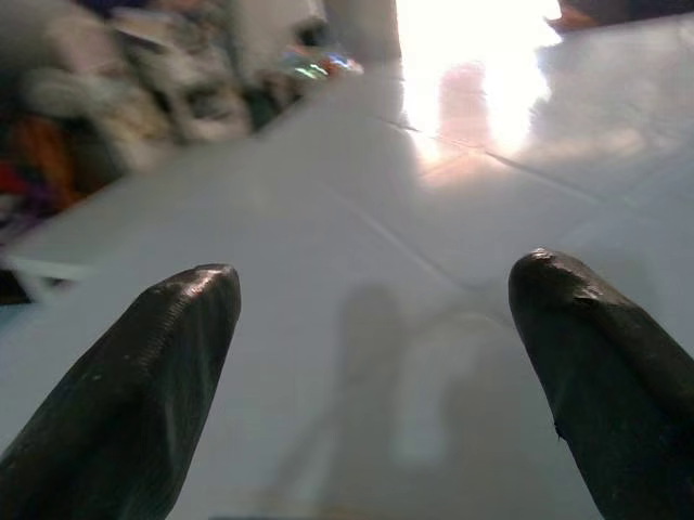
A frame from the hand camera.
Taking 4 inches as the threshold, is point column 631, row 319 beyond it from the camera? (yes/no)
no

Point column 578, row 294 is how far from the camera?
Around 3.1 inches.

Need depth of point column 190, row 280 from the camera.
Depth: 3.5 inches.

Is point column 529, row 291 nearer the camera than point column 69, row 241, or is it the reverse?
Should be point column 529, row 291.

